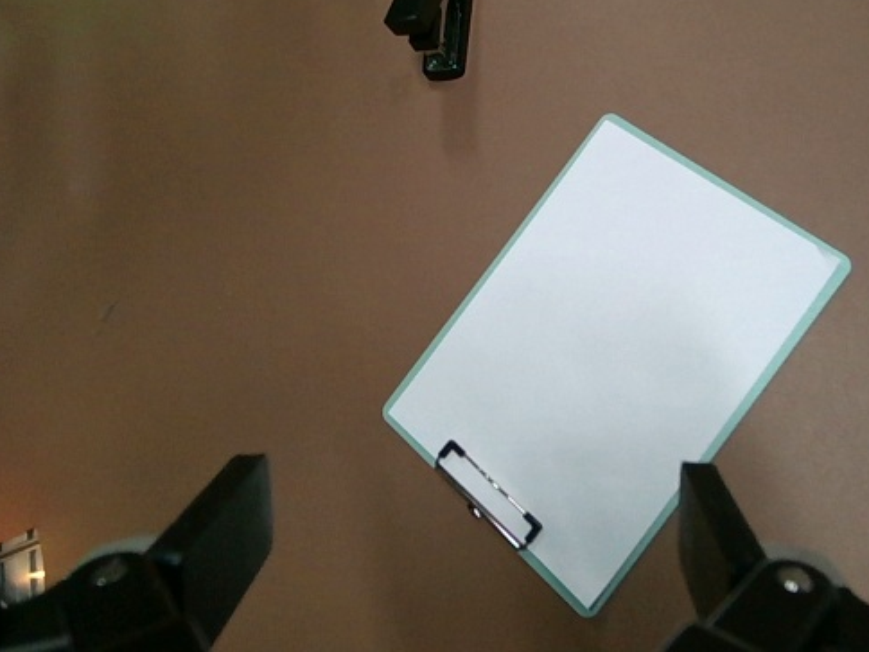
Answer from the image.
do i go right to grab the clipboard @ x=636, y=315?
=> yes
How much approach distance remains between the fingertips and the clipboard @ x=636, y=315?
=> 35.0 cm
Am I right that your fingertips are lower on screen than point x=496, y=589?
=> no
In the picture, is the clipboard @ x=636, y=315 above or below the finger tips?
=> above
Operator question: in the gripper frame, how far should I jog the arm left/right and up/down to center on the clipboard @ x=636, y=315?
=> 9.6 cm to the right and 4.9 cm down
